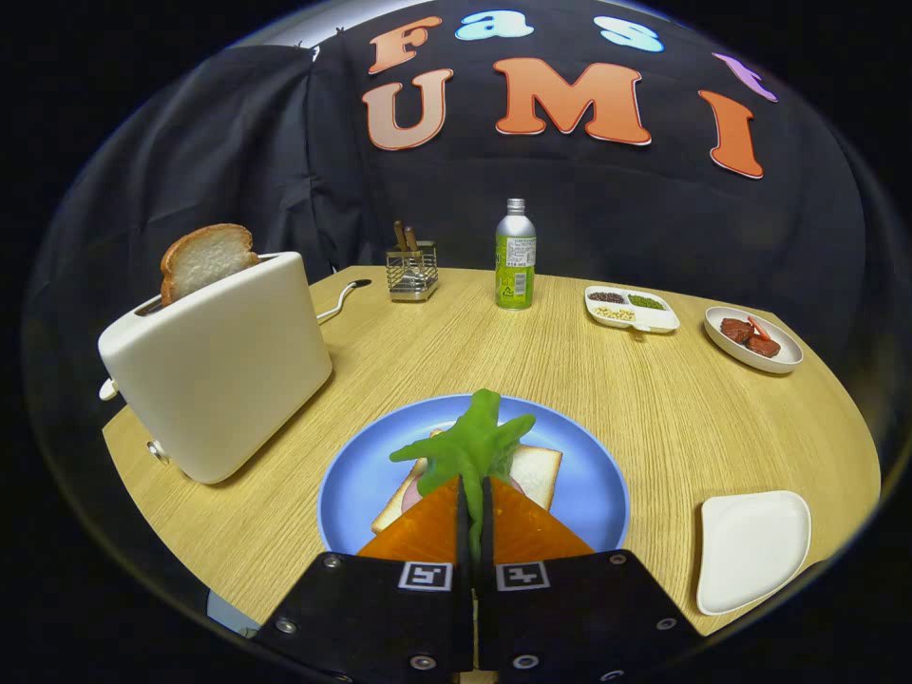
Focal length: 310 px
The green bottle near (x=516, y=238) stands 19.3 cm high.
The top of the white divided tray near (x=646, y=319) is 2.4 cm above the work surface.
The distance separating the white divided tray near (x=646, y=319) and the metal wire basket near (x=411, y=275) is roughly 40.5 cm.
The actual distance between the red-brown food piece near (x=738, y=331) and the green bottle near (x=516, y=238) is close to 40.8 cm.
